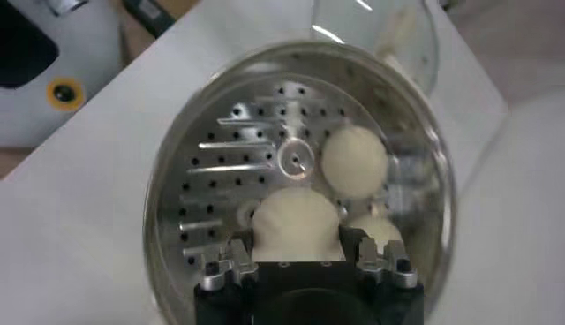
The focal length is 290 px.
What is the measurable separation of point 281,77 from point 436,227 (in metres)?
0.233

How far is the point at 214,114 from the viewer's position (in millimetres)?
281

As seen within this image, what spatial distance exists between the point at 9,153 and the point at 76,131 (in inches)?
31.25

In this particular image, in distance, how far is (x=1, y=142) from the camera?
2.513 ft

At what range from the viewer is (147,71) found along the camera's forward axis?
39.9cm

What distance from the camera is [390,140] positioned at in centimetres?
33.3

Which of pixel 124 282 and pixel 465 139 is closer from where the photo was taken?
pixel 124 282

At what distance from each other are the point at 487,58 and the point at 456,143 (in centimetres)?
48.3

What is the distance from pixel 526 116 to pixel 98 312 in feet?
2.871

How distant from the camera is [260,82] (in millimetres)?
292

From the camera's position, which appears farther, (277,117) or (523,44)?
(523,44)

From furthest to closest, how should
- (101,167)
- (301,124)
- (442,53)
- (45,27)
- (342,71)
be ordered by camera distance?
(45,27) > (442,53) > (101,167) > (301,124) > (342,71)

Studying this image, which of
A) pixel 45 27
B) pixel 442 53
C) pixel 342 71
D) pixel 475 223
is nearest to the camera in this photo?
pixel 342 71

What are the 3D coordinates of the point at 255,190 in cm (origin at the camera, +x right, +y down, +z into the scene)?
(-3.0, 2.3, 29.8)

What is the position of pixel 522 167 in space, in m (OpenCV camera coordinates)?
(0.466, -0.001, 0.564)

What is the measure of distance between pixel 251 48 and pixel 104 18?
2.147ft

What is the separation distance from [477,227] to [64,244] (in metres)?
0.666

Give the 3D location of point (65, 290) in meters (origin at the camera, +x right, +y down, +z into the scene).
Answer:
(-0.270, 0.151, 0.355)

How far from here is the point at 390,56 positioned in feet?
1.676

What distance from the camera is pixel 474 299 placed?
46.3 cm

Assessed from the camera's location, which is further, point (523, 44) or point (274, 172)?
point (523, 44)

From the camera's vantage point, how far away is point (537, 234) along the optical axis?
0.466m

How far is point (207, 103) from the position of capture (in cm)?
26.1
